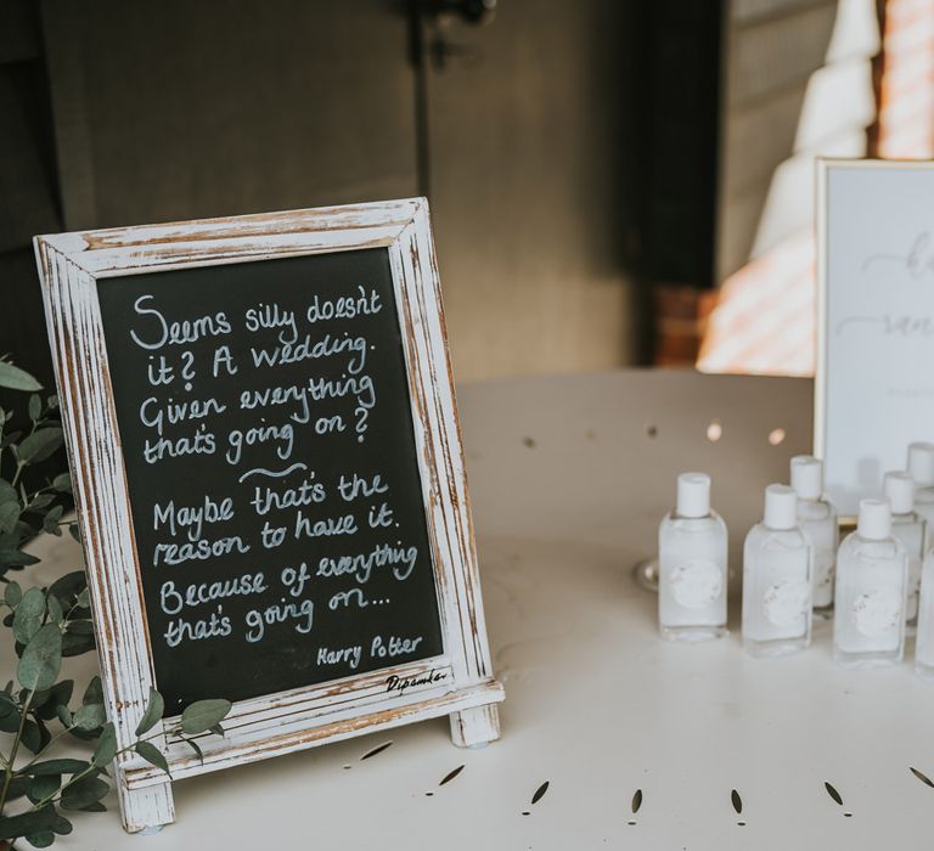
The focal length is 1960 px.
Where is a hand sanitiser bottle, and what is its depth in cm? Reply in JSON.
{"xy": [870, 592], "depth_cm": 118.1}
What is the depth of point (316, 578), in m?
1.122
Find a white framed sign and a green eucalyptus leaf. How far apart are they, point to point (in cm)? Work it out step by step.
White framed sign: pixel (269, 480), depth ≈ 110.8 cm
Green eucalyptus leaf: pixel (40, 658), depth ≈ 103.1 cm
Gap in the image plane ≈ 14.5 cm
Depth gap = 110.8 - 103.1 = 7.7 cm
Straight-line distance = √(gap in the image plane² + depth gap²) = √(14.5² + 7.7²) = 16.4 cm
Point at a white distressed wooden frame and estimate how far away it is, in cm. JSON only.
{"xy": [117, 524], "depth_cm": 107.1}
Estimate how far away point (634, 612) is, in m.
1.292
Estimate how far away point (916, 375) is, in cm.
137.2
